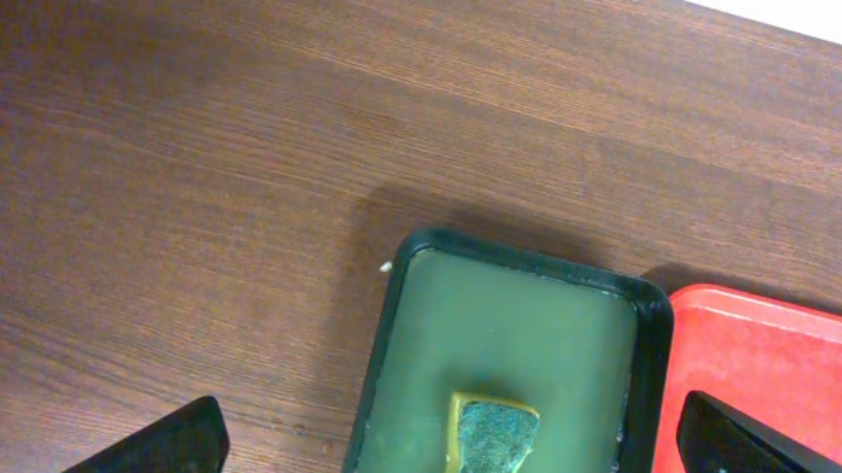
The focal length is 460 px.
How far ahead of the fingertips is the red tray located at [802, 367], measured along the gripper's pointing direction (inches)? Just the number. 8.1
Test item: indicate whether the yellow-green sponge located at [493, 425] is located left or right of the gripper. right
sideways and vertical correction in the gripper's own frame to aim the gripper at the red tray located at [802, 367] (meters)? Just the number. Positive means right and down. (0.265, 0.157)
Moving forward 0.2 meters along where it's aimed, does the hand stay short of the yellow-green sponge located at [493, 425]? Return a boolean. False
